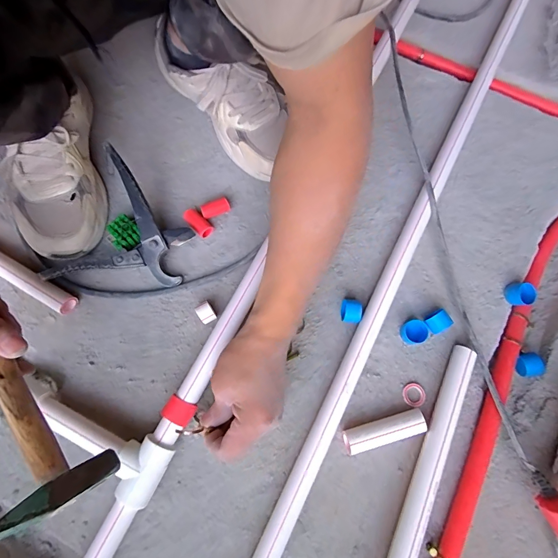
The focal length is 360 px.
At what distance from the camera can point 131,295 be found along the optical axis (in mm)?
448

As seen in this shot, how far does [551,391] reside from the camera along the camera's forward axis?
1.388 ft

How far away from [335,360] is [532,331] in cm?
26.6

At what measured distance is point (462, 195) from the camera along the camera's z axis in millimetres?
505

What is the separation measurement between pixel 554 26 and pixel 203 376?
0.751 metres

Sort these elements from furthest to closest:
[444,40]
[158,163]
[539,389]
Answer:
1. [444,40]
2. [158,163]
3. [539,389]

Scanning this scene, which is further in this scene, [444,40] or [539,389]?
[444,40]

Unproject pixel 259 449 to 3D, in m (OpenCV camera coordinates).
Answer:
(-0.023, 0.192, 0.402)

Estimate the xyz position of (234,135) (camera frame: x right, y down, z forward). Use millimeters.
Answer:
(-60, -191, 474)

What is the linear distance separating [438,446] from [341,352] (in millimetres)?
140

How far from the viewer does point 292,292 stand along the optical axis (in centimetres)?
33.7

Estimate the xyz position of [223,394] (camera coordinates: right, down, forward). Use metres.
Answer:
(-0.054, 0.111, 0.342)

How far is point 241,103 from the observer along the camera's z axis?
455 mm

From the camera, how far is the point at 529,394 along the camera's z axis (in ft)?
1.409

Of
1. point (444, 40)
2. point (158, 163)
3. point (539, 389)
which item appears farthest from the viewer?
point (444, 40)

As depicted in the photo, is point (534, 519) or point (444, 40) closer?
point (534, 519)

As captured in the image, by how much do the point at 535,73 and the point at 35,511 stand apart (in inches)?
31.93

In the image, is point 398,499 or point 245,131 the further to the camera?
point 245,131

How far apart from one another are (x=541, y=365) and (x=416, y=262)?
0.189 metres

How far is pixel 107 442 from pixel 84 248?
0.235 meters

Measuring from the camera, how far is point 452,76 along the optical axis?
0.568 m

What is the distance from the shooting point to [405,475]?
39.2cm

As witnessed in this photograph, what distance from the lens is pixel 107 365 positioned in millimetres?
430
